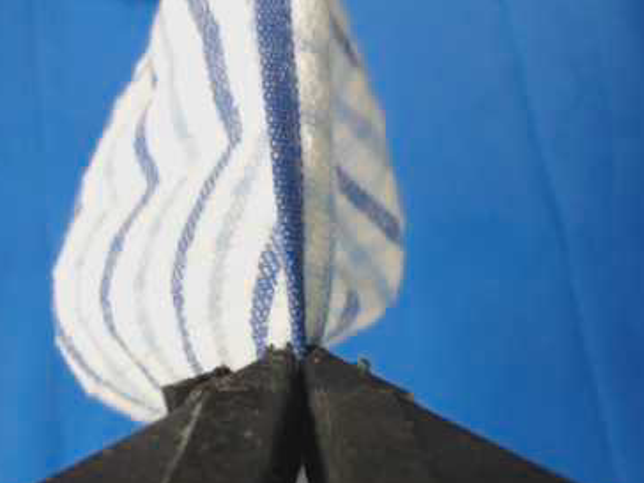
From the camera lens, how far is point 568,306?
0.49m

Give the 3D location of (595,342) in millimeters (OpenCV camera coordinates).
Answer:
(116, 43, 487)

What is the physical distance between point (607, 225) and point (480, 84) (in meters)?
0.09

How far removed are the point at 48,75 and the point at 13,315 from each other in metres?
0.11

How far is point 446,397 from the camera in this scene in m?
0.48

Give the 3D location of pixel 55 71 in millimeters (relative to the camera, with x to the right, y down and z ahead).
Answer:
(-118, -75, 513)

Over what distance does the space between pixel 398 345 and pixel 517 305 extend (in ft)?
0.18

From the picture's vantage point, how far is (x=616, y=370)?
482 millimetres

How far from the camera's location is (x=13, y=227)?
0.48 m

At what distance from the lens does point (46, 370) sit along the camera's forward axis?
0.45 m

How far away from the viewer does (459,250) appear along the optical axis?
508mm

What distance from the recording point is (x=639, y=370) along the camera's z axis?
19.01 inches

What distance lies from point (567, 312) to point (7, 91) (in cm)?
26.1

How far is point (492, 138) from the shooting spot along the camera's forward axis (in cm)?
53.1

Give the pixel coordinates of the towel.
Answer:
[250,149]
